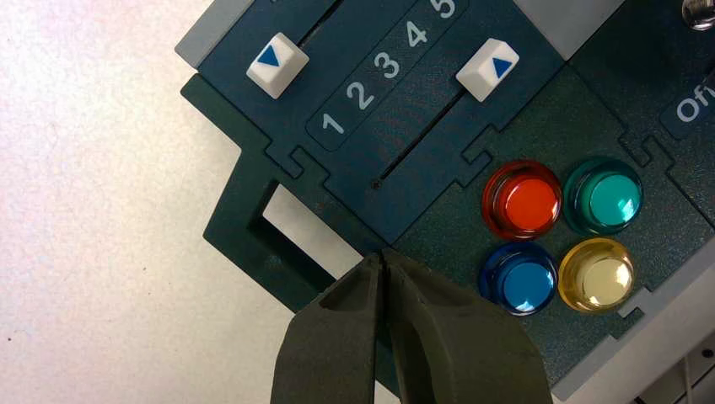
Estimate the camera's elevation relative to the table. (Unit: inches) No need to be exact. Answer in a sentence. The camera is at 9in.
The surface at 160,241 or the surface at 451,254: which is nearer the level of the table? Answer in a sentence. It's the surface at 160,241.
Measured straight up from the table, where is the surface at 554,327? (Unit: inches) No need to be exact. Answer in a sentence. It's 3in up.
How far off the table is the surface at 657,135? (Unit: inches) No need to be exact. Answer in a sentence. Its height is 4in.
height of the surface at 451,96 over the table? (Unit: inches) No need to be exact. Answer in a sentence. Its height is 4in.
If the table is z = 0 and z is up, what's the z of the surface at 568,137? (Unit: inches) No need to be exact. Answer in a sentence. It's 4in up.
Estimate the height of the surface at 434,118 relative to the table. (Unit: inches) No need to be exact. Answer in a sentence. It's 4in up.
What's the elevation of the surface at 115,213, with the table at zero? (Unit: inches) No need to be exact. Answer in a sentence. Its height is 0in.
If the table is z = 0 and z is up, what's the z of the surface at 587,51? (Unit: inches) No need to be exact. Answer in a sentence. Its height is 4in.
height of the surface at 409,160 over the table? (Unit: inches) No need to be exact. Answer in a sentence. It's 4in up.
